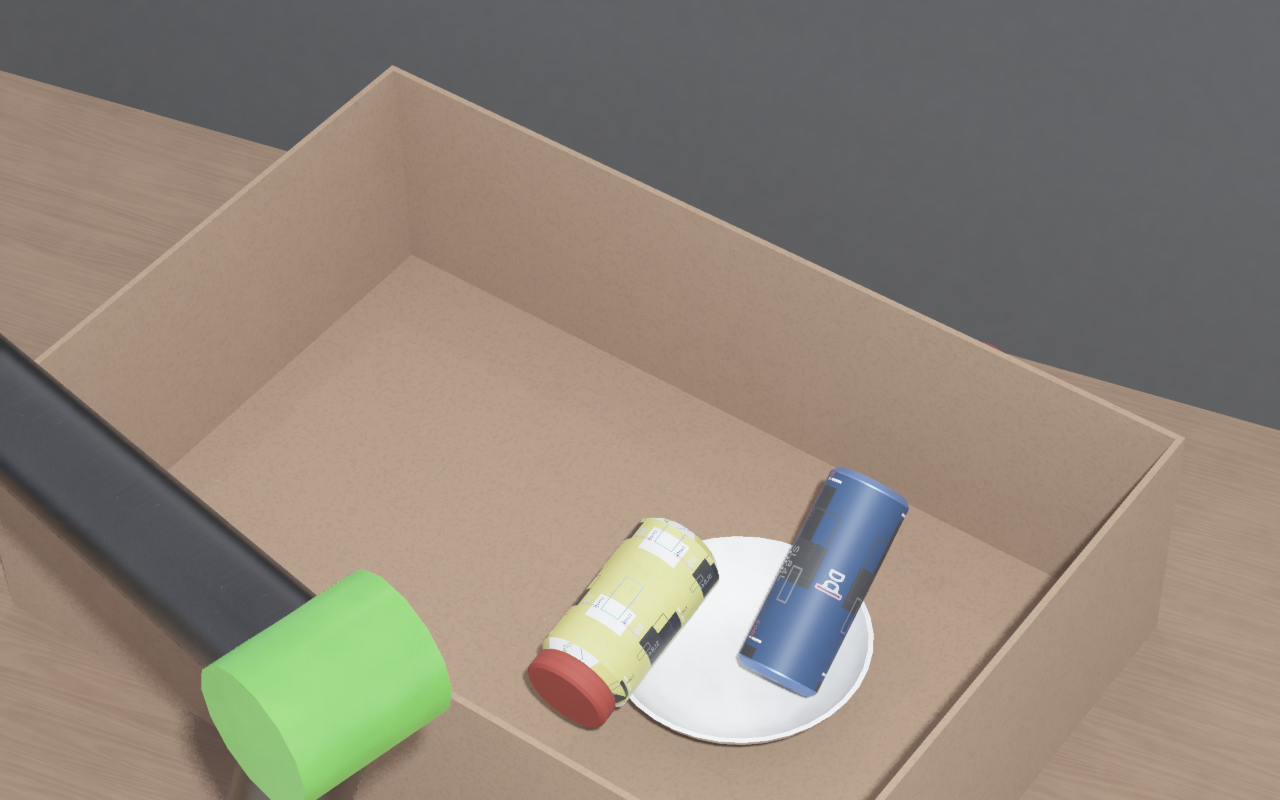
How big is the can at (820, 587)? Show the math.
Actual span ≈ 13.4 cm
Edge pixels: (774, 680), (874, 480)
Span in pixels = √((874 - 774)² + (680 - 480)²) = 224 px
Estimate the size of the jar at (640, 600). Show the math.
Actual span ≈ 13.3 cm
Edge pixels: (554, 708), (694, 534)
Span in pixels = √((694 - 554)² + (708 - 534)²) = 223 px
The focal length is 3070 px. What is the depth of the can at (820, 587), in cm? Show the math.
Distance from the camera = focal length × actual span / span in pixels = 3070 × 13.4 / 224 = 183.7 cm
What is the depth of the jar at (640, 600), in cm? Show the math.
Distance from the camera = focal length × actual span / span in pixels = 3070 × 13.3 / 223 = 183.1 cm
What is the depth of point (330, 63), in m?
2.558
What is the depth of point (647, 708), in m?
1.829
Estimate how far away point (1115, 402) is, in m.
2.055
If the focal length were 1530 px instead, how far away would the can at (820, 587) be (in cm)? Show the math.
Distance from the camera = focal length × actual span / span in pixels = 1530 × 13.4 / 224 = 91.5 cm
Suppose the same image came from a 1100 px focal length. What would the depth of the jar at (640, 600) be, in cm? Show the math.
Distance from the camera = focal length × actual span / span in pixels = 1100 × 13.3 / 223 = 65.6 cm
